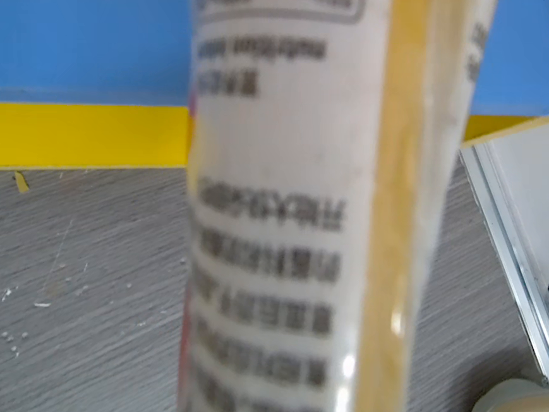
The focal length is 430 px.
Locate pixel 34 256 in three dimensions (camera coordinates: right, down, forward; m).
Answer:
(-0.128, 0.023, 0.241)

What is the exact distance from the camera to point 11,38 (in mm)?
109

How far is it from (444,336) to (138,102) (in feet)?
0.836

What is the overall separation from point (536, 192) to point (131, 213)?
308 mm

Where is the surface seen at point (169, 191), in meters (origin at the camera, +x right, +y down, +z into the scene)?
(-0.062, -0.010, 0.257)

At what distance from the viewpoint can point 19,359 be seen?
0.237 m

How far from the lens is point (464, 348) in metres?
0.296

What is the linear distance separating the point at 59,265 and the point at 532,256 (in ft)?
1.155

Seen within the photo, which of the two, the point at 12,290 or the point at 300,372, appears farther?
the point at 12,290

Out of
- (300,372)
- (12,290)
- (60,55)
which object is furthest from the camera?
(12,290)

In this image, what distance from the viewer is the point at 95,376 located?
245 millimetres

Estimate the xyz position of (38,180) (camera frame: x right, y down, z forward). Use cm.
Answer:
(-13.0, -1.5, 24.2)

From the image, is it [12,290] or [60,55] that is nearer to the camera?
[60,55]

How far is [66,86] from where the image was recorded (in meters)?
0.112

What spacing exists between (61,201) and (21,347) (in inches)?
2.82

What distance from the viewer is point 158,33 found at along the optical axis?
0.385 ft

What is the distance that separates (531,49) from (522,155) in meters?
0.218

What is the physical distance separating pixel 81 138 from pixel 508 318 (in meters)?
0.303

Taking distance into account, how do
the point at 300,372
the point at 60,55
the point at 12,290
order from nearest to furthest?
the point at 300,372, the point at 60,55, the point at 12,290

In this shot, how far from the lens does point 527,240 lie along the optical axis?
1.156 feet

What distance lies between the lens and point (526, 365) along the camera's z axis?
12.04 inches

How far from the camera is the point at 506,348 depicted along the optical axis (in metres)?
0.304
